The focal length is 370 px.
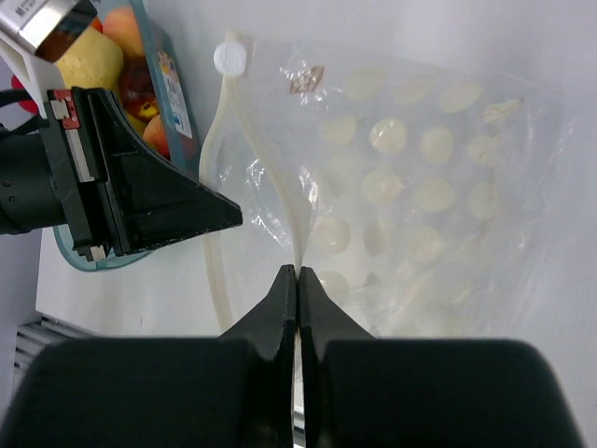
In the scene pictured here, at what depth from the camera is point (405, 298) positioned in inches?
12.48

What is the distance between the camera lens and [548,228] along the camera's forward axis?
11.09 inches

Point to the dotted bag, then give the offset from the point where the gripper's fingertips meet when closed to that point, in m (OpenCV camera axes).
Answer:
[429,176], offset (0.108, -0.062, 0.156)

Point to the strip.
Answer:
(297, 224)

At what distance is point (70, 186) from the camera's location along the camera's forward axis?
19.9cm

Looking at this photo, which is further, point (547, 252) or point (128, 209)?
point (547, 252)

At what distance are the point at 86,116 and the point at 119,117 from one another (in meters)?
0.018

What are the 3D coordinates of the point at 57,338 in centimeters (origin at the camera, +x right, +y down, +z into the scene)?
(-42.9, 19.3, 63.3)

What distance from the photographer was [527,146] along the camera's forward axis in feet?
0.928

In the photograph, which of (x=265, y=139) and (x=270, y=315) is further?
(x=265, y=139)

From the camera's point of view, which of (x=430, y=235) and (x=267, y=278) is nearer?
(x=430, y=235)

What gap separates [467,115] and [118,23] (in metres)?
0.443

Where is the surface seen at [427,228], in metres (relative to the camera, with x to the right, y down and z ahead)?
(0.105, 0.000, 0.306)

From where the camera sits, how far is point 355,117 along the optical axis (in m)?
0.330

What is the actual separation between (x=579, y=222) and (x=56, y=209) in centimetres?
38.8

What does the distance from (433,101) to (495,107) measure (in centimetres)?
4.9

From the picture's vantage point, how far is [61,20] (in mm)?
195

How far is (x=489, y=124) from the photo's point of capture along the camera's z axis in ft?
0.948

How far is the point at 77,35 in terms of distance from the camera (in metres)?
0.212
